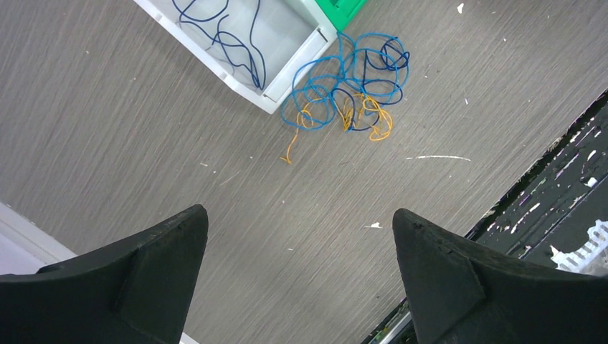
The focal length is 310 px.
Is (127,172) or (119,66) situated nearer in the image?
(119,66)

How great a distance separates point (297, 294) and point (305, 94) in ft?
0.918

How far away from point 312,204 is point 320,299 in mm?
144

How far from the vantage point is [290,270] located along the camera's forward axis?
1.450ft

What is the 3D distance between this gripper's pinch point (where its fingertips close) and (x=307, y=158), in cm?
26.2

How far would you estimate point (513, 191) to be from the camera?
392 millimetres

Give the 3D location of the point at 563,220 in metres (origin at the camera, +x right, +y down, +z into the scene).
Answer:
(0.327, 0.059, 0.387)

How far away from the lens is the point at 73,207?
1.497 ft

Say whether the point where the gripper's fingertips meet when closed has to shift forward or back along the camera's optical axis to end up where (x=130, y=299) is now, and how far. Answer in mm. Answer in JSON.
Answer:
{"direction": "back", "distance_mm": 66}

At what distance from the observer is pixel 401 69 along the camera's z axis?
375mm

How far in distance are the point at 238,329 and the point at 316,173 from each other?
270 millimetres

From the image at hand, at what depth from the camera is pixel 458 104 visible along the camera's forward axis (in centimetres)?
37.7

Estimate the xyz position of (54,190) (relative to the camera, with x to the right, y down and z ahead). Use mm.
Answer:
(-370, 24, 454)

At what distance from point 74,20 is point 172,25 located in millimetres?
193

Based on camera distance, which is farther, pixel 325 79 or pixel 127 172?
pixel 127 172

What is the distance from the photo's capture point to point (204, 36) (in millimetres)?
382

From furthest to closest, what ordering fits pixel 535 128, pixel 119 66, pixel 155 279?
pixel 119 66
pixel 535 128
pixel 155 279

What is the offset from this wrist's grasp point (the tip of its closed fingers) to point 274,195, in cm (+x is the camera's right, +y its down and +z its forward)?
(-3.8, 1.1, 27.3)

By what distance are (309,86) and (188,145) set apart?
182 millimetres

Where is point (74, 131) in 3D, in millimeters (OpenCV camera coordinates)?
(-323, -60, 433)

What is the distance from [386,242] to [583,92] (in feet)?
0.964

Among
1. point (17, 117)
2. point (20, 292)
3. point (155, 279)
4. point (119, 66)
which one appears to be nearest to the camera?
point (20, 292)

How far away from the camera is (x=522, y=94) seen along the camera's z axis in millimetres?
367

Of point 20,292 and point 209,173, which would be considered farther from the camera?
point 209,173

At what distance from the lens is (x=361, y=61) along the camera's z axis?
0.378 metres

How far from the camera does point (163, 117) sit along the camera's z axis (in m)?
0.416

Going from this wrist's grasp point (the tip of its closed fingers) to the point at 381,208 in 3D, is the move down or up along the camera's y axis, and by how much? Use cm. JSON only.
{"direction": "down", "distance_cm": 2.8}
